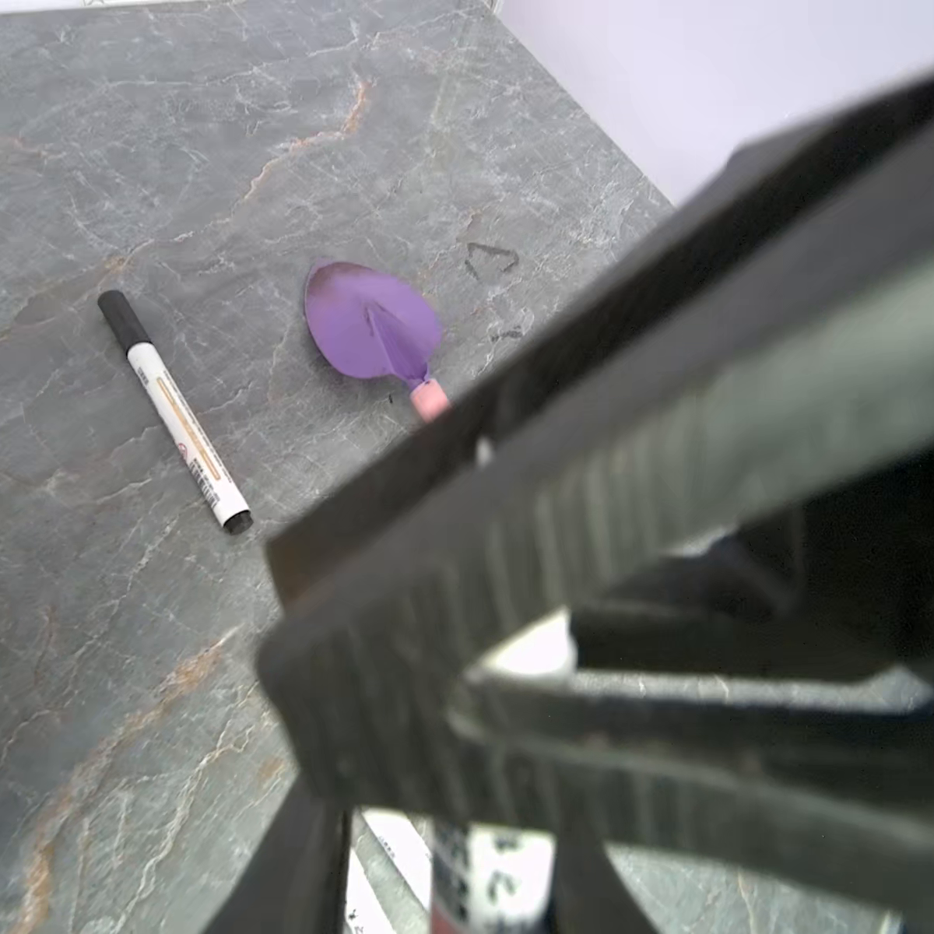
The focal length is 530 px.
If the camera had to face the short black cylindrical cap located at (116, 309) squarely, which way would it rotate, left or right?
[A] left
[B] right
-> A
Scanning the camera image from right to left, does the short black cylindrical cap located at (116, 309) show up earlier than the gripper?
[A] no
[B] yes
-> A
